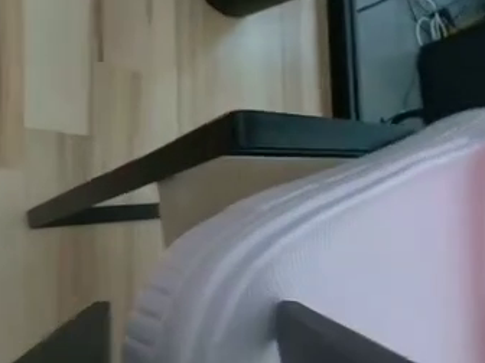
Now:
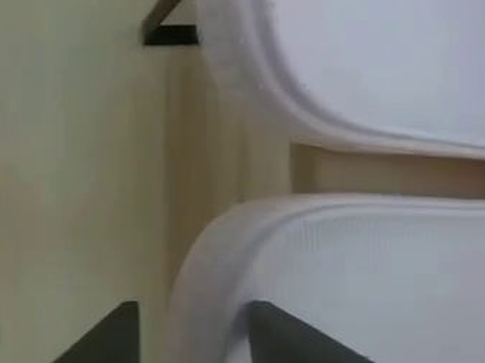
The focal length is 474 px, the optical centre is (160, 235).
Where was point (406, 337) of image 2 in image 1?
out of view
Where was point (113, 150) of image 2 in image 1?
[6, 335]
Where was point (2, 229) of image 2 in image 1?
out of view
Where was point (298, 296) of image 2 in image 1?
out of view
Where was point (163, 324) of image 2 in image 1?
out of view
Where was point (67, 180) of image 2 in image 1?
out of view
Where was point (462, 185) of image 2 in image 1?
out of view
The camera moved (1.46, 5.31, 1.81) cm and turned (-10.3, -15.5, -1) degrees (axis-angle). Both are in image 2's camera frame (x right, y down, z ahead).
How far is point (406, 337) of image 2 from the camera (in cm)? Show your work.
In image 1: out of view, so can't triangulate
Estimated depth ≈ 13.7 cm
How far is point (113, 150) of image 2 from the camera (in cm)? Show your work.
In image 1: (6, 335)
Lens distortion: small
Without the rotation = (6, 335) rotated by (10.3, 15.5, 1) degrees = (140, 244)
Disparity in y = 244 − 150 = 94 px
Pixels from centre = 244 − 235 = 9 px
Depth = (focal length × move down − pixels from centre × move ahead) / disparity = (474 × 5.31 − 9 × 1.81) / 94 = (2516.94 − 16.29) / 94 = 2500.65 / 94 = 26.6 cm
